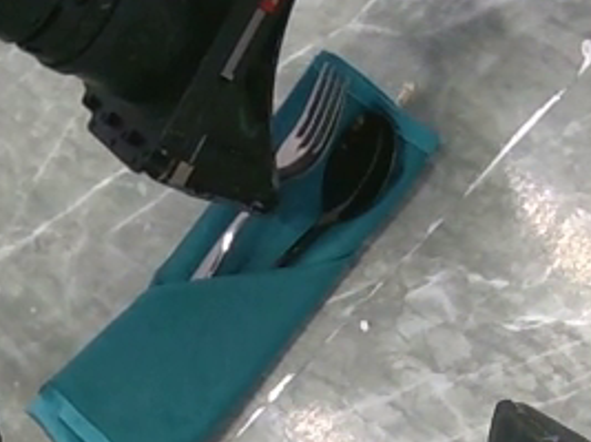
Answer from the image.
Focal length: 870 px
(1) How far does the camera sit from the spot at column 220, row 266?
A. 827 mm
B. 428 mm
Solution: B
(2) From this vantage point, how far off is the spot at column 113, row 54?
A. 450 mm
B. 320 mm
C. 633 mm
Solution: B
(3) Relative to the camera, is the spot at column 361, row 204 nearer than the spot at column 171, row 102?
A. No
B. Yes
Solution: A
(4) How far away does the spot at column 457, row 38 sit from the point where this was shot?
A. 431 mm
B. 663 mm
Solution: A
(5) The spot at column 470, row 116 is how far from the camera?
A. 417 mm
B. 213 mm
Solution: A
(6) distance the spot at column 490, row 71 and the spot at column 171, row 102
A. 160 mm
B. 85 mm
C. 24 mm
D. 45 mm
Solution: A
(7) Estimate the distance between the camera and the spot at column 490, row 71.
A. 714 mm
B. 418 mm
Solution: B
